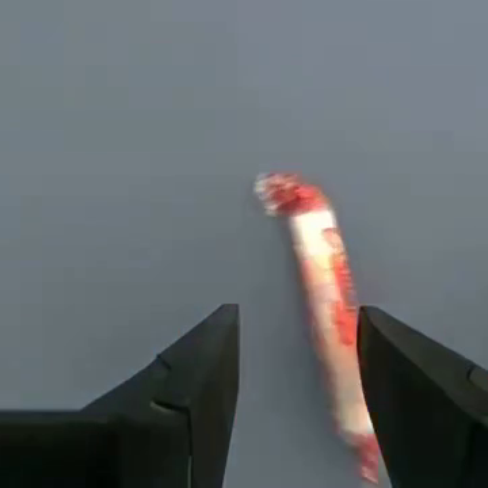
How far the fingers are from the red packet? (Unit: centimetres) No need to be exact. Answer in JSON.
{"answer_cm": 4}
